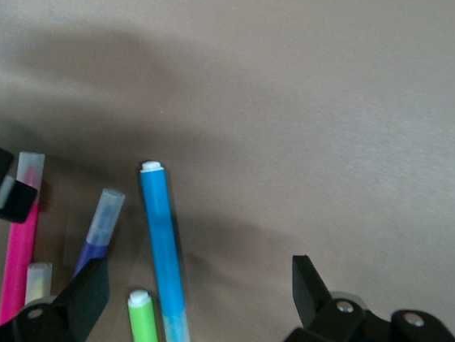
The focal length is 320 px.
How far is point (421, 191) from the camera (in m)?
0.194
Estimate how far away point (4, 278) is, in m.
0.213
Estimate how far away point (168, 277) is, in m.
0.199
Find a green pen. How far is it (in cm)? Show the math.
Pixel: (143, 318)
Edges: (130, 318), (154, 314)
Size in the image = sqrt((154 - 130)^2 + (318 - 314)^2) = 24 px
Physical size ≈ 1.5 cm
Depth = focal length * physical size / size in the image = 320 * 1.5 / 24 = 20.0 cm
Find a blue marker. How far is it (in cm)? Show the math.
Pixel: (163, 248)
Edges: (152, 254), (178, 250)
Size in the image = sqrt((178 - 152)^2 + (254 - 250)^2) = 26 px
Physical size ≈ 1.6 cm
Depth = focal length * physical size / size in the image = 320 * 1.6 / 26 = 19.7 cm
